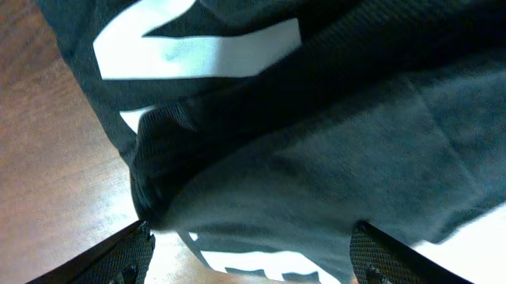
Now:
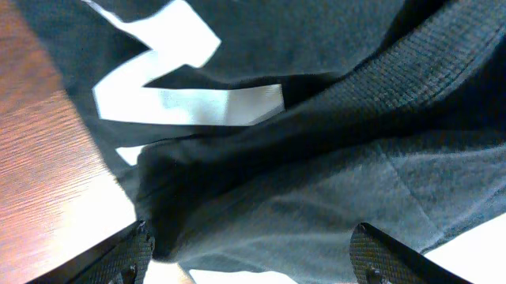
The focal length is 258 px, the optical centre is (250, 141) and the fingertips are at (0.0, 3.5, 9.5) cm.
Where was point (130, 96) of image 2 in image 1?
[130, 50]
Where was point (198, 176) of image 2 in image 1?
[202, 144]
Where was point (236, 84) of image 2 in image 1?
[246, 23]
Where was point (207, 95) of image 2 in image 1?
[214, 41]
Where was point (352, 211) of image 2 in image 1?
[370, 168]
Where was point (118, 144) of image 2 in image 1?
[120, 108]
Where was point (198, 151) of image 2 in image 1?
[203, 111]
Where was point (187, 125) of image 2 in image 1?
[192, 77]
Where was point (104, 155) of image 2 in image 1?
[107, 125]
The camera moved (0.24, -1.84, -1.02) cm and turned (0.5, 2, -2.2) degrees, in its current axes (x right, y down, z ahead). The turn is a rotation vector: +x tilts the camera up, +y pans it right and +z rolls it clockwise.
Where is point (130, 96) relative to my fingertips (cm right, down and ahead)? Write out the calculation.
In image 1: (130, 50)
Lens distortion: small
Corrected for the turn = (130, 50) rotated by (-0.5, -2, 2.2) degrees = (123, 46)
Shift in y = 46 − 96 = -50 px
Pixels from centre = 46 − 141 = -95 px
Depth = (focal length × move down − pixels from centre × move ahead) / shift = (258 × (-1.84) − (-95) × (-1.02)) / (-50) = (-474.72 − 96.9) / (-50) = -571.62 / (-50) = 11.4 cm
Right of the camera = (x − centre x) × depth / focal length = (130 − 250) × 11.4 / 258 = -5.3 cm
Down from the camera = (y − centre y) × depth / focal length = (96 − 141) × 11.4 / 258 = -2.0 cm
From the fingertips = (right, down, depth) − fingertips = (-5.3, -2.0, 11.4) − (0.0, 3.5, 9.5) = (-5.3, -5.5, 1.9) cm
Would the fingertips close on that exact spot? no
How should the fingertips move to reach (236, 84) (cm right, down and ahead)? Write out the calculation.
In image 1: (246, 23)
Lens distortion: small
Corrected for the turn = (246, 23) rotated by (-0.5, -2, 2.2) degrees = (241, 25)
Shift in y = 25 − 84 = -59 px
Pixels from centre = 25 − 141 = -116 px
Depth = (focal length × move down − pixels from centre × move ahead) / shift = (258 × (-1.84) − (-116) × (-1.02)) / (-59) = (-474.72 − 118.32) / (-59) = -593.04 / (-59) = 10.1 cm
Right of the camera = (x − centre x) × depth / focal length = (236 − 250) × 10.1 / 258 = -0.5 cm
Down from the camera = (y − centre y) × depth / focal length = (84 − 141) × 10.1 / 258 = -2.2 cm
From the fingertips = (right, down, depth) − fingertips = (-0.5, -2.2, 10.1) − (0.0, 3.5, 9.5) = (-0.5, -5.7, 0.6) cm
Would the fingertips close on that exact spot? no
